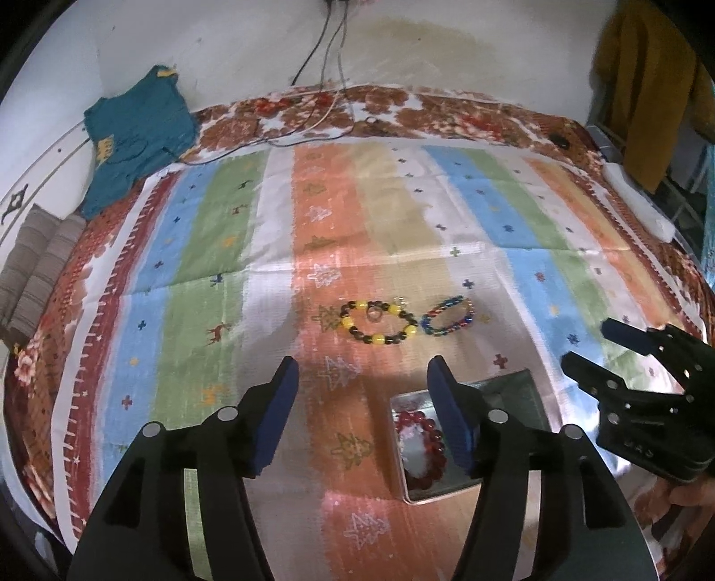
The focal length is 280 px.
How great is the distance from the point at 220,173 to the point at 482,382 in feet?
2.030

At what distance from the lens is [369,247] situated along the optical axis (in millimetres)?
387

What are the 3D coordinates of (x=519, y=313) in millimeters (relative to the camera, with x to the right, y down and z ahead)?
(211, 26, 327)

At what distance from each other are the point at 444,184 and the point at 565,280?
296mm

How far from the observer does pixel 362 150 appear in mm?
567

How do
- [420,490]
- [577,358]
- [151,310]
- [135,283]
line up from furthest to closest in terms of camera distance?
1. [135,283]
2. [151,310]
3. [420,490]
4. [577,358]

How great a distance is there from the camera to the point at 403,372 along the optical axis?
0.932ft

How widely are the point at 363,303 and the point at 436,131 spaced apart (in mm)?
637

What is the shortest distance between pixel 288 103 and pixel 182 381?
85.8 centimetres

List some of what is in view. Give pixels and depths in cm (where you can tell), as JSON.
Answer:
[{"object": "teal garment", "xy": [134, 134]}, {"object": "yellow-and-black bead bracelet", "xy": [378, 323]}, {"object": "metal tin", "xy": [460, 482], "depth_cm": 20.8}, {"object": "multicoloured bead bracelet", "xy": [447, 316]}, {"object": "yellow garment", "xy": [648, 90]}, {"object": "striped cloth", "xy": [224, 268], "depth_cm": 34.9}]

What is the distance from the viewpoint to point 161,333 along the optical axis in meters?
0.286

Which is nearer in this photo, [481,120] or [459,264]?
[459,264]

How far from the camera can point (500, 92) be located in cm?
77.0

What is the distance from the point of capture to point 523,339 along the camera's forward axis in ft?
0.996

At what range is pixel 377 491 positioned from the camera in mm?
203

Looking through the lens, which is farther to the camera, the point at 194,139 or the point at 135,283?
the point at 194,139

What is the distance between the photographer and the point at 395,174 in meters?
0.510

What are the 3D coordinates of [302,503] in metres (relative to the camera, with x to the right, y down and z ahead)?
(-0.053, 0.183, 0.187)
